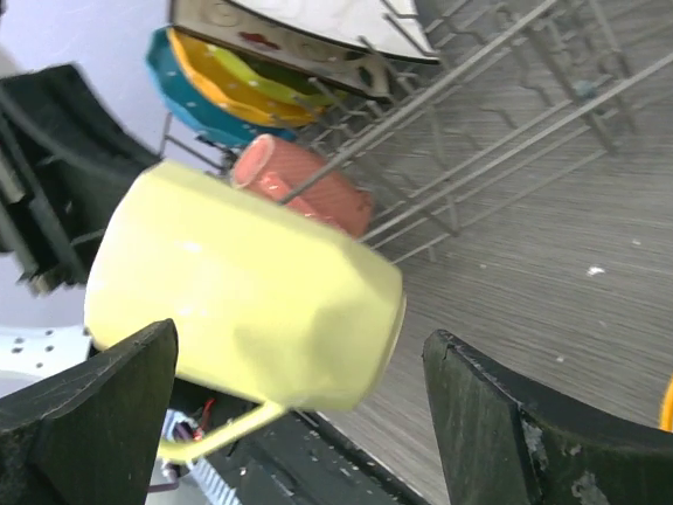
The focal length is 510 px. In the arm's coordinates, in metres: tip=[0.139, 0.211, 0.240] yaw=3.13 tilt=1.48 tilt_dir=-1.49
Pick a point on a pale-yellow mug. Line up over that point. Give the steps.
Pale-yellow mug: pixel (278, 295)
Where the gripper would land: (600, 461)
Gap right in the image ≈ -0.016 m
Gap up in the image ≈ 0.024 m
Image right, in the arm's axes = (cos(yaw), sin(yaw)) = (cos(3.13), sin(3.13)) = (-1.000, 0.012)
Image up, in the arm's axes = (-sin(yaw), cos(yaw)) = (-0.012, -1.000)
Move = gap right · image right + gap up · image up = -0.016 · (-1.000, 0.012) + 0.024 · (-0.012, -1.000) = (0.016, -0.024) m
Target = tip + move = (0.139, 0.211) + (0.016, -0.024) = (0.155, 0.187) m
Distance to move = √(0.016² + (-0.024)²) = 0.029 m
Lined up before the move (within 0.02 m)? 0.029 ≥ 0.02, so no
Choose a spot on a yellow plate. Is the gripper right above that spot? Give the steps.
Yellow plate: pixel (234, 96)
Where the gripper would land: (600, 461)
Gap right in the image ≈ -0.185 m
Gap up in the image ≈ 0.354 m
Image right, in the arm's axes = (cos(yaw), sin(yaw)) = (cos(3.13), sin(3.13)) = (-1.000, 0.012)
Image up, in the arm's axes = (-sin(yaw), cos(yaw)) = (-0.012, -1.000)
Move = gap right · image right + gap up · image up = -0.185 · (-1.000, 0.012) + 0.354 · (-0.012, -1.000) = (0.181, -0.356) m
Target = tip + move = (0.139, 0.211) + (0.181, -0.356) = (0.320, -0.145) m
Distance to move = √(0.181² + (-0.356)²) = 0.399 m
Lined up (within 0.02 m)? 0.399 ≥ 0.02, so no
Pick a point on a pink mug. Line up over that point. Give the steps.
Pink mug: pixel (275, 164)
Where the gripper would land: (600, 461)
Gap right in the image ≈ -0.123 m
Gap up in the image ≈ 0.219 m
Image right, in the arm's axes = (cos(yaw), sin(yaw)) = (cos(3.13), sin(3.13)) = (-1.000, 0.012)
Image up, in the arm's axes = (-sin(yaw), cos(yaw)) = (-0.012, -1.000)
Move = gap right · image right + gap up · image up = -0.123 · (-1.000, 0.012) + 0.219 · (-0.012, -1.000) = (0.120, -0.220) m
Target = tip + move = (0.139, 0.211) + (0.120, -0.220) = (0.259, -0.009) m
Distance to move = √(0.120² + (-0.220)²) = 0.251 m
Lined up before the move (within 0.02 m)? 0.251 ≥ 0.02, so no
